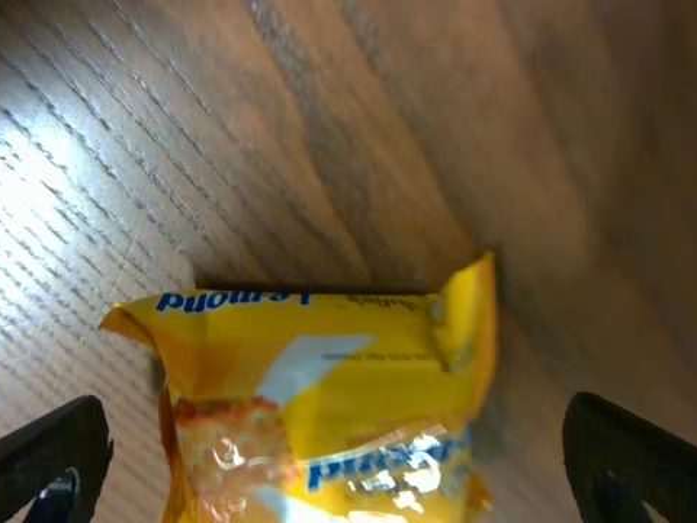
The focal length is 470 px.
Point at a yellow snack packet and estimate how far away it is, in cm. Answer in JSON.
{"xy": [324, 391], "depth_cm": 8.1}
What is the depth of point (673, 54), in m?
0.090
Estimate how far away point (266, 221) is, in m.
0.097
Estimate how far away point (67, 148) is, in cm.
9.1
